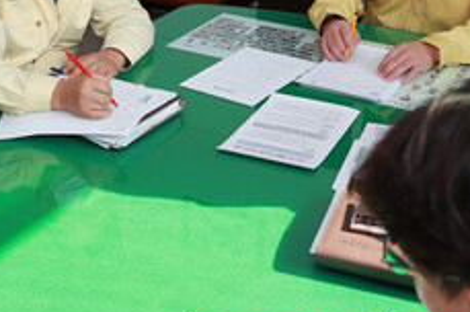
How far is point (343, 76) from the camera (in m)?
1.866
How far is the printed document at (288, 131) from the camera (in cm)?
163.6
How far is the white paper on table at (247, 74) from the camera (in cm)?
188.9
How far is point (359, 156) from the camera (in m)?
1.549
